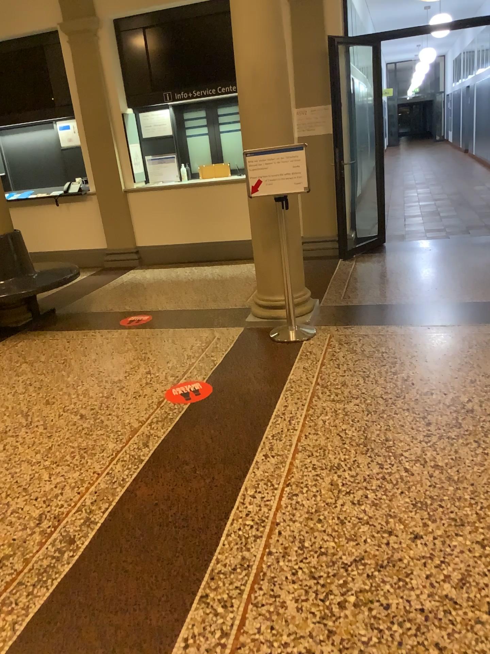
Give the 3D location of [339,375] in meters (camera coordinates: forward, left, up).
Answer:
(3.35, -0.59, -0.34)

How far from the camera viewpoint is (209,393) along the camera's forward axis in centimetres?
331

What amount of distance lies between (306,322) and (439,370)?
1.22 m

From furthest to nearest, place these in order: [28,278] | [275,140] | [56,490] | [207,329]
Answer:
[28,278] > [207,329] > [275,140] > [56,490]

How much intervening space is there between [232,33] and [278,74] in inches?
16.5

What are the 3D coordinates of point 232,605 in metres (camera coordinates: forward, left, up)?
(1.79, 0.04, -0.94)

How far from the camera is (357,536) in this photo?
79.7 inches

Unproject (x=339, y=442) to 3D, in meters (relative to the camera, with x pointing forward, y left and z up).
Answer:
(2.64, -0.47, -0.59)

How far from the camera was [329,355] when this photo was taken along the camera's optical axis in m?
3.66

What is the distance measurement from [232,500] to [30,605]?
843mm

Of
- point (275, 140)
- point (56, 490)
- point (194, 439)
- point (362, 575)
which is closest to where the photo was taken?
point (362, 575)

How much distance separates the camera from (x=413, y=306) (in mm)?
4387

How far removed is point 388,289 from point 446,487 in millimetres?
2859

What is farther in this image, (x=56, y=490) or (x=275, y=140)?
(x=275, y=140)

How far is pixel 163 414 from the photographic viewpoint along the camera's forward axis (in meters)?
3.12

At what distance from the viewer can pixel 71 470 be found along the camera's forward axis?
2662 millimetres

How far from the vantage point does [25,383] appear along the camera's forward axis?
3.80m

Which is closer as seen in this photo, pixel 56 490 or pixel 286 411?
pixel 56 490

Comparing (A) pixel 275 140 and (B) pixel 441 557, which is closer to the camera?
(B) pixel 441 557

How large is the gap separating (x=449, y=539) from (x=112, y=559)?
125 cm

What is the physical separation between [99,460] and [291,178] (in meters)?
2.20

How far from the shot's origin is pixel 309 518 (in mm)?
2152

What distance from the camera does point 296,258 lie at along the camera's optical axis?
4043 mm
